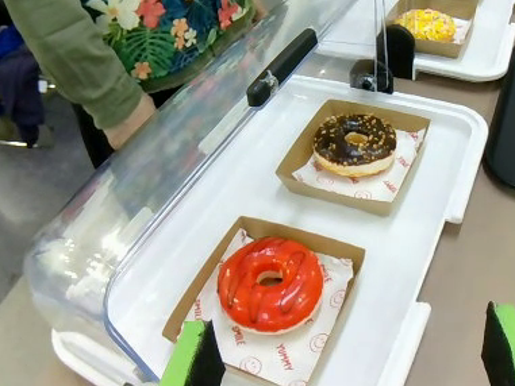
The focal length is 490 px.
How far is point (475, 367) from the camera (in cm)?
37.6
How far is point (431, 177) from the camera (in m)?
0.532
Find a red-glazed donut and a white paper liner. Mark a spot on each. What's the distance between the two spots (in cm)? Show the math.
Red-glazed donut: at (269, 281), depth ≈ 43.0 cm
White paper liner: at (284, 359), depth ≈ 39.2 cm
Difference in the image plane ≈ 6.2 cm
Depth difference = 43.0 − 39.2 = 3.8 cm
Straight-line distance = √(difference in the image plane² + depth difference²) = √(6.2² + 3.8²) = 7.3 cm
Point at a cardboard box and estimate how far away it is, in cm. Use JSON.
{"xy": [300, 153], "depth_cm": 54.6}
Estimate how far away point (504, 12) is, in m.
0.796
